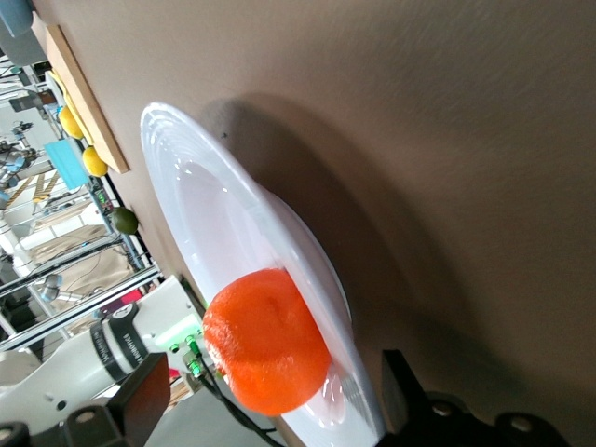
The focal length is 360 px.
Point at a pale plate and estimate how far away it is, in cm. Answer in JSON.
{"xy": [233, 228], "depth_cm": 23.9}
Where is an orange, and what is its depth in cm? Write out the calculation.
Location: (264, 340)
Endpoints: (232, 283), (300, 405)
Apparent size = √((300 - 232)² + (405 - 283)²) = 140 px
Physical size ≈ 7.0 cm
Distance from the camera = focal length × physical size / apparent size = 360 × 7.0 / 140 = 18.0 cm
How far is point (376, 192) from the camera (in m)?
0.117
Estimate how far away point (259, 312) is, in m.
0.175
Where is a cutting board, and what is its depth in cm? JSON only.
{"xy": [62, 60], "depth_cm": 57.0}
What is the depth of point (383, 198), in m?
0.116
